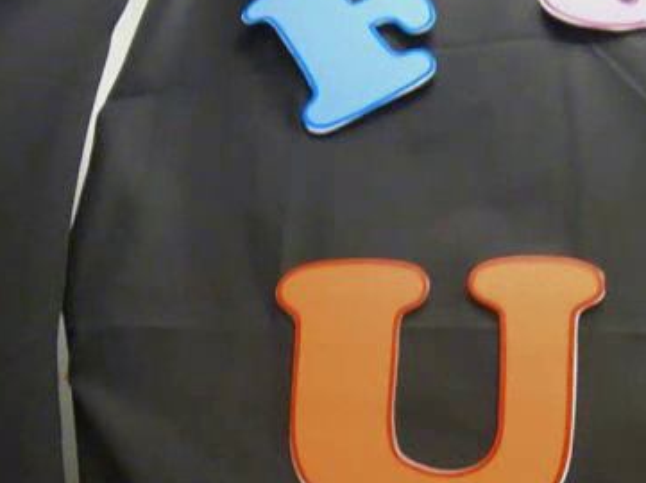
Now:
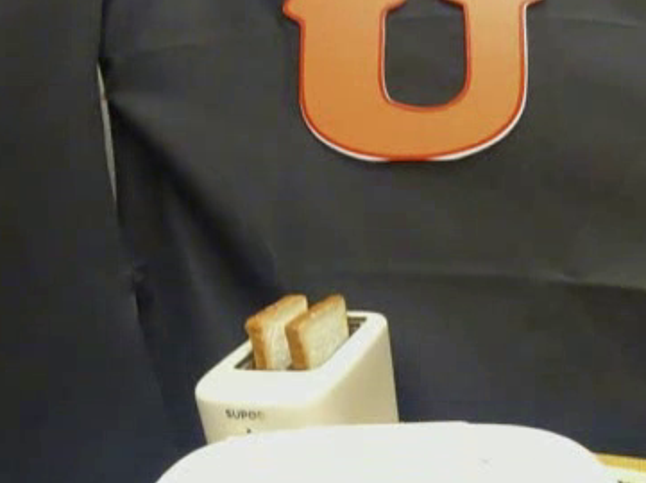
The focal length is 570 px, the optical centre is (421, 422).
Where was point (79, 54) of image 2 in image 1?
[40, 319]
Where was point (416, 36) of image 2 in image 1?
[437, 357]
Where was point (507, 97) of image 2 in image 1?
[546, 461]
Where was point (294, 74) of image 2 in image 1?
[286, 399]
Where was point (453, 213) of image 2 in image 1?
out of view
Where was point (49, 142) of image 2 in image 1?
out of view
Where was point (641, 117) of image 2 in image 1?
out of view
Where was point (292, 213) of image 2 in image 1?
out of view
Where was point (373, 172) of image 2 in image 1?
out of view
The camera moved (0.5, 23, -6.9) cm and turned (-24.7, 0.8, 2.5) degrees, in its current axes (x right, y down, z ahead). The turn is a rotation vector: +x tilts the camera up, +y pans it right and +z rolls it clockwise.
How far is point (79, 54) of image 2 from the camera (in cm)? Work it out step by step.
Match in image 1: (40, 319)
Lens distortion: too large to triangulate
Estimated depth: about 49.2 cm
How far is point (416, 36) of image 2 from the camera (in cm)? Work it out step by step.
Match in image 1: (437, 357)
Lens distortion: too large to triangulate
Estimated depth: about 51.8 cm
